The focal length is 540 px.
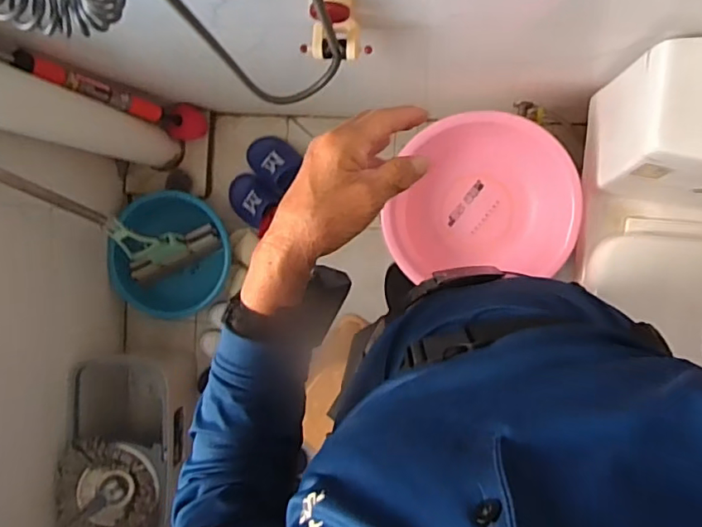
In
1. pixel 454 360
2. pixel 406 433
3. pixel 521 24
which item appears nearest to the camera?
pixel 406 433

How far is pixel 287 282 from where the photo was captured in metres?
0.397

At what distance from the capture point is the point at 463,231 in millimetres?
1185

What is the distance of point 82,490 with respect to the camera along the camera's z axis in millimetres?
1340

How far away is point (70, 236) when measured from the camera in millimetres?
1299

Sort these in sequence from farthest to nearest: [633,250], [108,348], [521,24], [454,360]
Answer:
[108,348] → [521,24] → [633,250] → [454,360]

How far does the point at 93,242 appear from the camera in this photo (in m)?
1.397

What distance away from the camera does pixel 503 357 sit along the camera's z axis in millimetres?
363

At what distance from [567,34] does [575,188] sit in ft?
1.146

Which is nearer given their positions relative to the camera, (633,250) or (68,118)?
(633,250)

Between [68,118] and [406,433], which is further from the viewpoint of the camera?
[68,118]

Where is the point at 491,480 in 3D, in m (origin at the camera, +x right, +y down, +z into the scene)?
(0.061, 0.094, 0.232)

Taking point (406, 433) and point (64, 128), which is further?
point (64, 128)

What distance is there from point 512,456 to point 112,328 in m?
1.493

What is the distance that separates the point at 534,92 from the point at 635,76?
36.3 centimetres

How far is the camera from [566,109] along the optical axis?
1199 mm

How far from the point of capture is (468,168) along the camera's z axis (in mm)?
1138

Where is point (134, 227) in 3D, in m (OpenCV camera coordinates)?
(-0.574, -0.096, 1.424)

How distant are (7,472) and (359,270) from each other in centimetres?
93.3

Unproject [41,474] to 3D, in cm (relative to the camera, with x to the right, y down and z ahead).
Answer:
(-72.5, 49.4, 125.9)

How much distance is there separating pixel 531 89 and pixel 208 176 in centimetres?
89.9

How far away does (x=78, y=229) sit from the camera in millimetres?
1319

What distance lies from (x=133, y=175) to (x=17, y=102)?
579 millimetres
